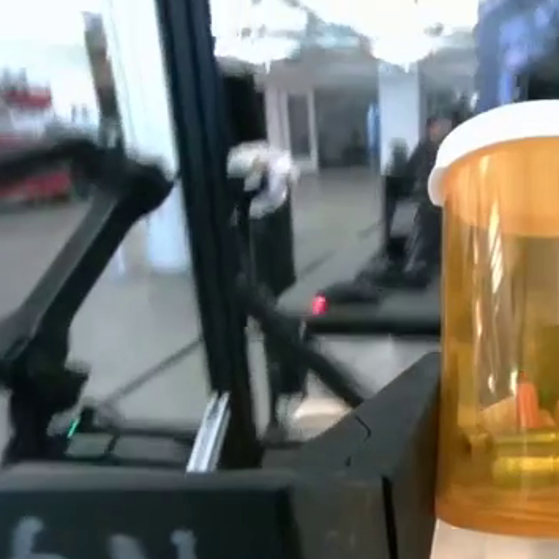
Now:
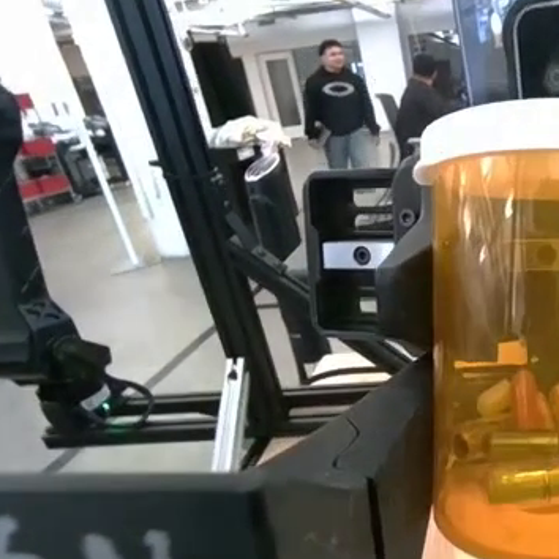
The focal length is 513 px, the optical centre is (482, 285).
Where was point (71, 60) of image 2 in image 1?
[100, 71]
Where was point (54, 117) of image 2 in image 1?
[71, 120]
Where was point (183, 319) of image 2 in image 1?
[158, 335]
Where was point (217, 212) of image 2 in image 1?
[230, 247]
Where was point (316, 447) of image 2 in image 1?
on the gripper
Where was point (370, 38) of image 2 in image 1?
[390, 89]
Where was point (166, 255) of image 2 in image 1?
[156, 270]
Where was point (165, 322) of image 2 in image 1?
[141, 337]
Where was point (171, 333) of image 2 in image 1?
[145, 350]
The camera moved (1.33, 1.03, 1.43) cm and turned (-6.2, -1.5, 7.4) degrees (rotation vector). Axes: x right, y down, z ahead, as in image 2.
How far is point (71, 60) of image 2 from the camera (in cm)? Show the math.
Match in image 1: (100, 71)
Lens distortion: too large to triangulate
Estimated depth ≈ 377.7 cm
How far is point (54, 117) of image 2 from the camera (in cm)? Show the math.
Match in image 1: (71, 120)
Lens distortion: too large to triangulate
Estimated depth ≈ 370.2 cm
